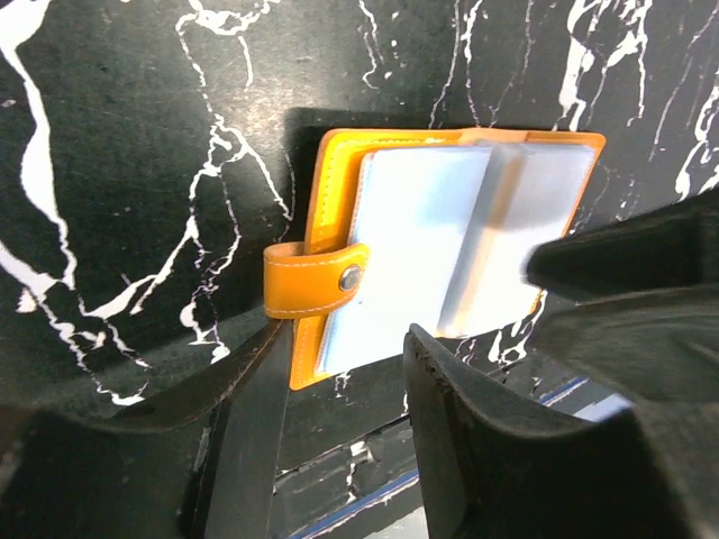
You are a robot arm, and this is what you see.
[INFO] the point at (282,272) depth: 13.3 centimetres
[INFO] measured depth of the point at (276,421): 12.5 centimetres
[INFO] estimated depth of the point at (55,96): 10.0 centimetres
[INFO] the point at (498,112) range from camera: 17.2 centimetres
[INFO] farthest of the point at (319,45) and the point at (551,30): the point at (551,30)
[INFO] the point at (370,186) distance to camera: 13.5 centimetres
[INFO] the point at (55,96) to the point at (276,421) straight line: 9.8 centimetres
